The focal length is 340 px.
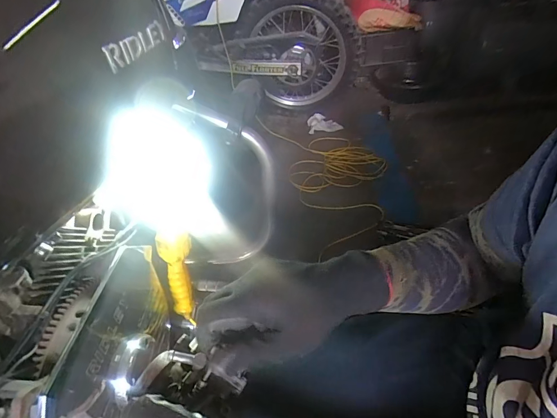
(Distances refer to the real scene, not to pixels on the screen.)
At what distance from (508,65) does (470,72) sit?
0.503 ft

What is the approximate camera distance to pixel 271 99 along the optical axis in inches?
73.64

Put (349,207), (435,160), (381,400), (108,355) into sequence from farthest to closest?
(435,160) → (349,207) → (108,355) → (381,400)

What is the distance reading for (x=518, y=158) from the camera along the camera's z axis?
4.301 feet

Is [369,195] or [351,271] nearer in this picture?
[351,271]

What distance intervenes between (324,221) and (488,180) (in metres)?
0.634

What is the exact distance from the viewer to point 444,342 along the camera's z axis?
411 mm

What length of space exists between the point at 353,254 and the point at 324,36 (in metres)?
1.514

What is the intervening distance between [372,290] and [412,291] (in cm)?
5.1

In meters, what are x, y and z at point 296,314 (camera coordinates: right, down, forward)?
(0.015, 0.091, 0.294)

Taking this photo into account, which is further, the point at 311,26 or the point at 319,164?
the point at 311,26

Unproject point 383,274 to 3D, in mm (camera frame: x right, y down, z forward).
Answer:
(103, 63, 331)

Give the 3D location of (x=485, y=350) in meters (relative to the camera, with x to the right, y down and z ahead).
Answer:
(0.251, 0.171, 0.411)

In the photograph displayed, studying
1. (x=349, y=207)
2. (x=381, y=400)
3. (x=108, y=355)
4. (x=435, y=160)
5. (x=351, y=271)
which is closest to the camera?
(x=351, y=271)

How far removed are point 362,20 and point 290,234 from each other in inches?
52.77

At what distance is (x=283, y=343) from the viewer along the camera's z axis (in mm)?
290

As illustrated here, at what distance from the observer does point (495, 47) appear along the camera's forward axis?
1.488m

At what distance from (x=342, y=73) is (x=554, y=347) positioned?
5.583ft

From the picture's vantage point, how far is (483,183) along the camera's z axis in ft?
4.150

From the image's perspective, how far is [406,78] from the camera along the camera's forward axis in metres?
2.017

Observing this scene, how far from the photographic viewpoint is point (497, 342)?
1.360 ft

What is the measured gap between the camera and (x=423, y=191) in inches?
50.62

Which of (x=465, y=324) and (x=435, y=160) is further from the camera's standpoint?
(x=435, y=160)
